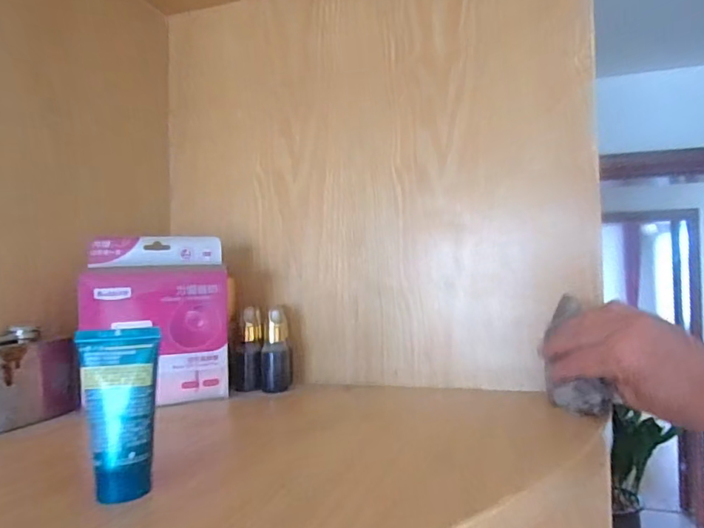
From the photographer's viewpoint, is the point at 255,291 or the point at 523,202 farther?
the point at 255,291

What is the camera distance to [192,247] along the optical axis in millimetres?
543

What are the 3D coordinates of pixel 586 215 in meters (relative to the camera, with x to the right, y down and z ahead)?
(0.227, -0.047, 0.476)

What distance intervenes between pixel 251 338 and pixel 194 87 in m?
0.319

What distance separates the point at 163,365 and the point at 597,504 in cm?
42.3

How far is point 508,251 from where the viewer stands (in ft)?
1.650

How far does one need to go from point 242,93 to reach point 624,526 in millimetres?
2618

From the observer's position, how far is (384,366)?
0.549 m

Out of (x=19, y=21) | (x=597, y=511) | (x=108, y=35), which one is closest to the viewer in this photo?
(x=597, y=511)

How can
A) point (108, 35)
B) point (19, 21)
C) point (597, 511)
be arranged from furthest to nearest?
point (108, 35), point (19, 21), point (597, 511)

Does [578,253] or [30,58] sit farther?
[30,58]

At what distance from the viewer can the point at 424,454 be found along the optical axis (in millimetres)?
327

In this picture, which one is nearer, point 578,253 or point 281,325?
point 578,253

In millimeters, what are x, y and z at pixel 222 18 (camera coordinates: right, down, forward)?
(-154, -293, 616)

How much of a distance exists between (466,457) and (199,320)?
289mm

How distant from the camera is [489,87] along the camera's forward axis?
1.738 feet

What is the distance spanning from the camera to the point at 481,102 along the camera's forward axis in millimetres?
533

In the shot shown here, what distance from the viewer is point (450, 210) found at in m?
0.532

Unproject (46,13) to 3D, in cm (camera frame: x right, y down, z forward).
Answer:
(-31.2, -25.7, 54.0)

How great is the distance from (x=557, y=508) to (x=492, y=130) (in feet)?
1.264

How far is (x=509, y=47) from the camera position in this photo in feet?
1.707

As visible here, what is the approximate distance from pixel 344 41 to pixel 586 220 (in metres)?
0.338

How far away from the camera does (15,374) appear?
442 mm
